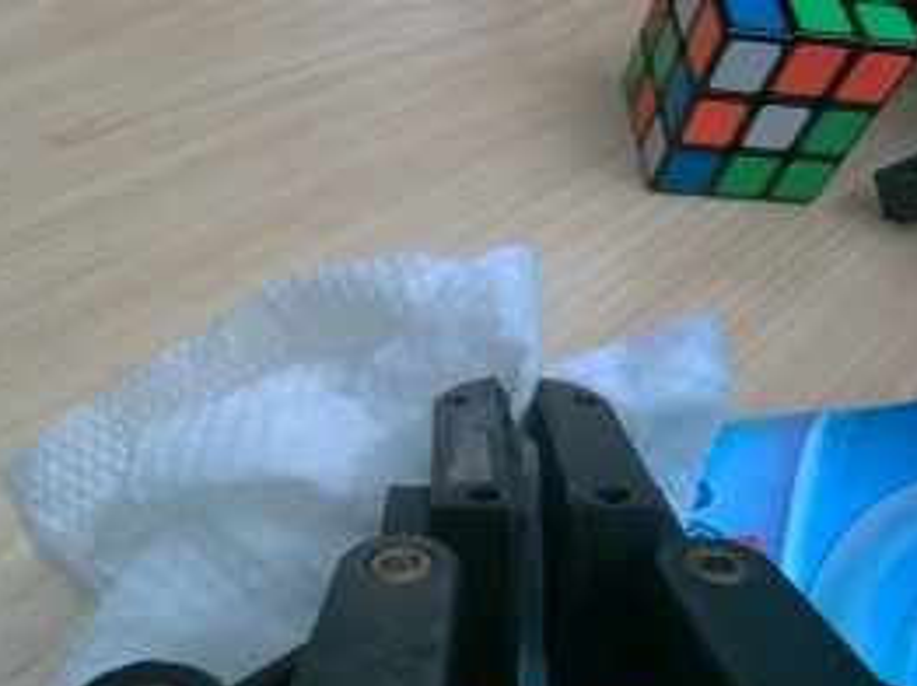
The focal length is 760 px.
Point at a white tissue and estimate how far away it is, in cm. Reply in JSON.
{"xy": [201, 488], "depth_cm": 13.9}
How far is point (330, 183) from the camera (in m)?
0.224
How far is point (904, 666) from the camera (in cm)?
9.8
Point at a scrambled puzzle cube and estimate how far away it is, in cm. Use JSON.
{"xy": [761, 78], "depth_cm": 20.1}
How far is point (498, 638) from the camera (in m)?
0.080
